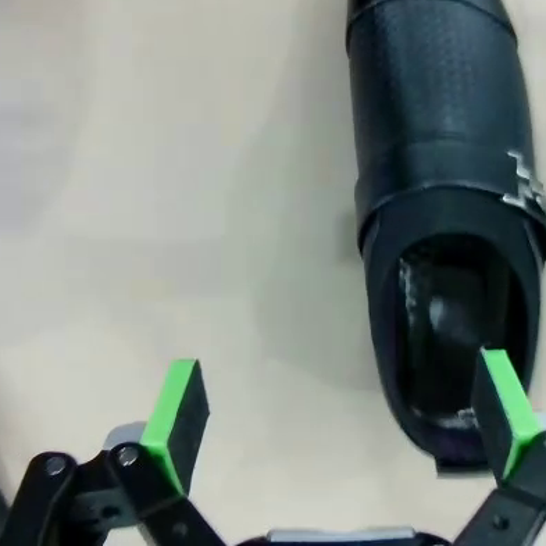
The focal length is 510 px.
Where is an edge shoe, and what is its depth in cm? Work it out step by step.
Position in the image: (443, 114)
Opposite edges: (355, 187), (537, 176)
Size in pixels = sqrt((537 - 355)^2 + (187 - 176)^2) = 182 px
Physical size ≈ 7.4 cm
Depth = focal length * physical size / size in pixels = 510 * 7.4 / 182 = 20.7 cm
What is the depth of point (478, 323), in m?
0.198
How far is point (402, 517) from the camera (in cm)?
30.5
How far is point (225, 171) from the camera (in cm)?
27.9
